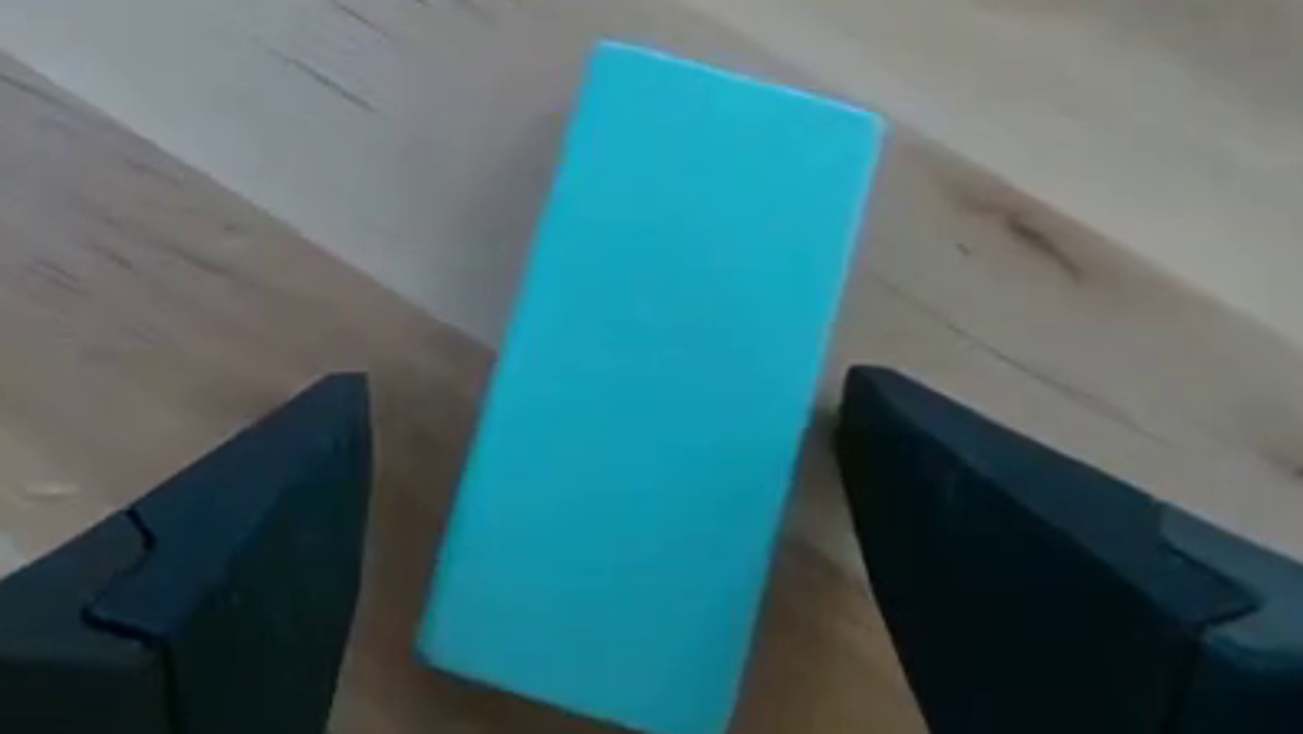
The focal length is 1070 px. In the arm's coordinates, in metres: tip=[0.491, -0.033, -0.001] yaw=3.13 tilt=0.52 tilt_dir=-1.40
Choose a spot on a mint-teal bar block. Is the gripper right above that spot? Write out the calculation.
Mint-teal bar block: at (663, 403)
Spot straight below the gripper: (623, 414)
Gap right in the image ≈ 0.004 m
Gap up in the image ≈ 0.002 m
Image right, in the arm's axes = (cos(yaw), sin(yaw)) = (cos(3.13), sin(3.13)) = (-1.000, 0.012)
Image up, in the arm's axes = (-sin(yaw), cos(yaw)) = (-0.012, -1.000)
Move = gap right × image right + gap up × image up = 0.004 × (-1.000, 0.012) + 0.002 × (-0.012, -1.000) = (-0.004, -0.002) m
New position = tip + move = (0.491, -0.033) + (-0.004, -0.002) = (0.487, -0.035) m
Distance to move = √((-0.004)² + (-0.002)²) = 0.004 m
Lined up (within 0.02 m)? 0.004 < 0.02, so yes
